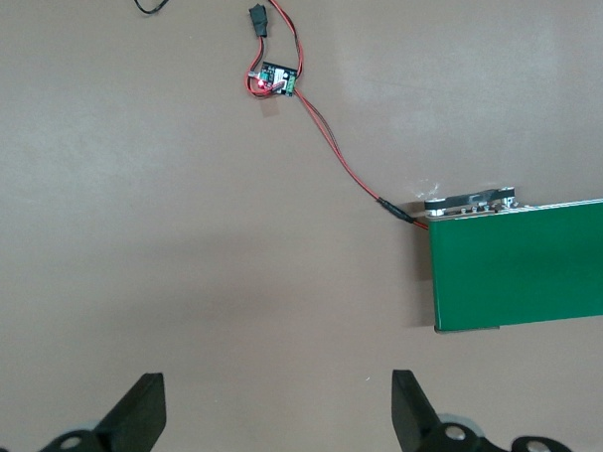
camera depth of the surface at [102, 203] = 58.0 cm.
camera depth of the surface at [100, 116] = 55.9 cm.
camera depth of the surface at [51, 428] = 65.2 cm.
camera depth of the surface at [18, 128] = 57.1 cm.
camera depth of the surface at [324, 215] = 56.0 cm.
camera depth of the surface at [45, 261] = 60.2 cm.
